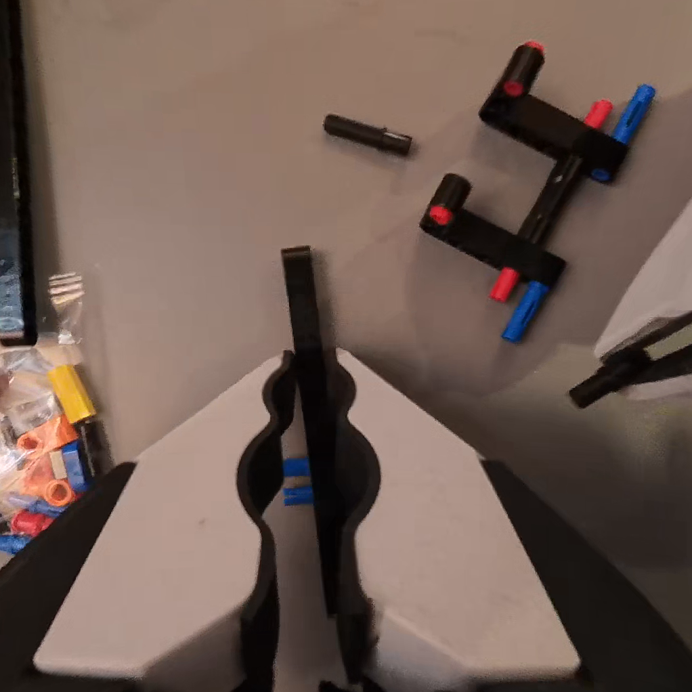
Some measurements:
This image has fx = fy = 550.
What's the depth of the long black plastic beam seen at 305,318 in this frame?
14.9 centimeters
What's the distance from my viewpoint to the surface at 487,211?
15.8 centimeters
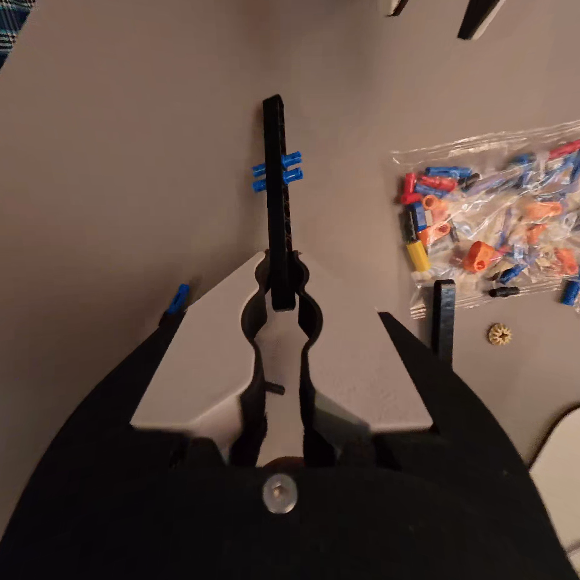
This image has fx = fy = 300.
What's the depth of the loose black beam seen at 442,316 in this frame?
16.1 centimeters
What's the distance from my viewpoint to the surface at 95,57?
13.7 centimeters
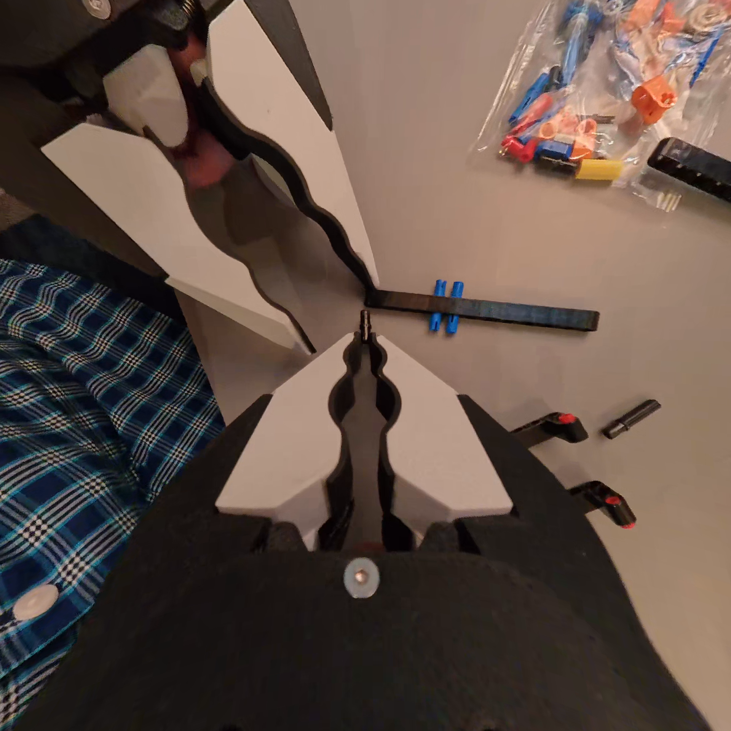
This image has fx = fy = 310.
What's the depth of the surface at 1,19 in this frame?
6.9 centimeters
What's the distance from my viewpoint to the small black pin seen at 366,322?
14.7 centimeters
